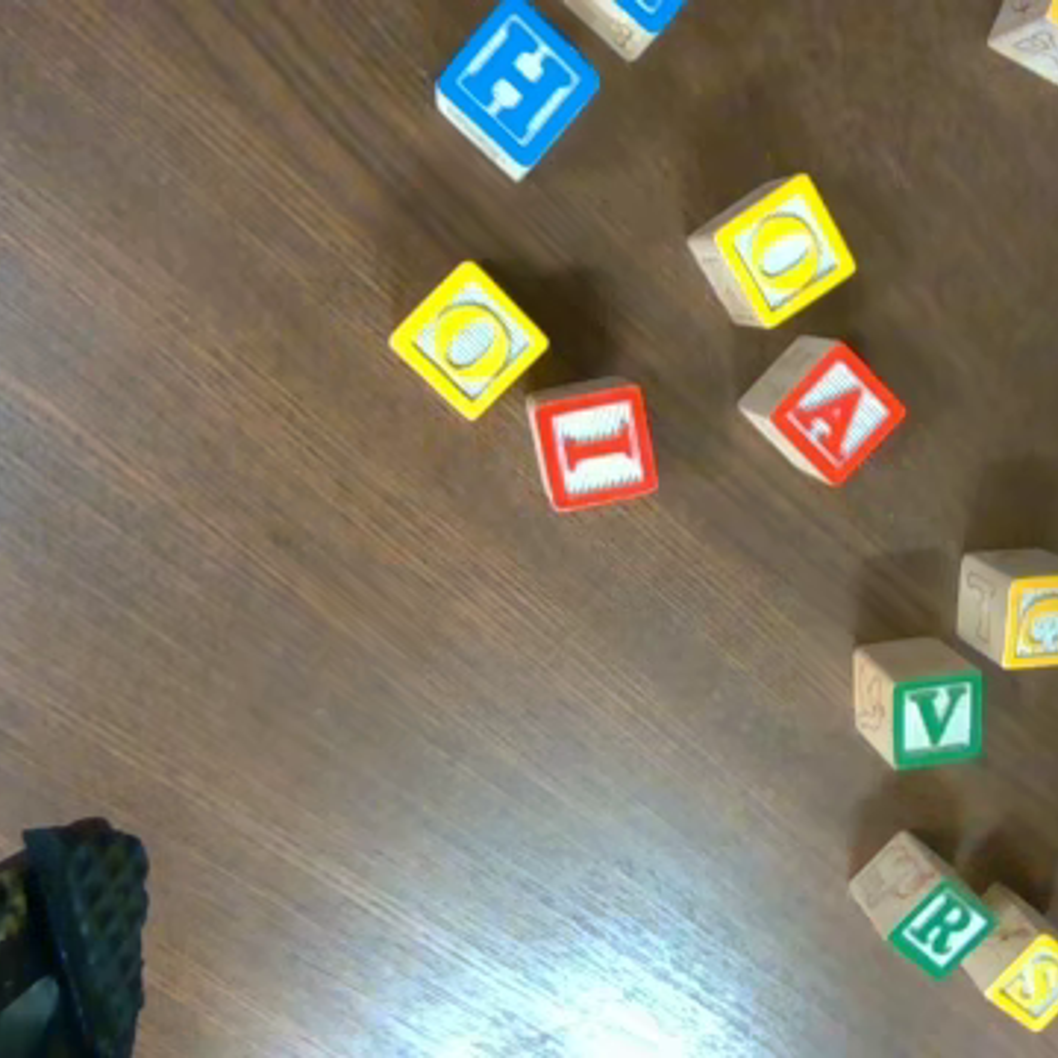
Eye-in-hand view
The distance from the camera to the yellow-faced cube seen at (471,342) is 10 in.
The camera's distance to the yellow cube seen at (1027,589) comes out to 12 in.
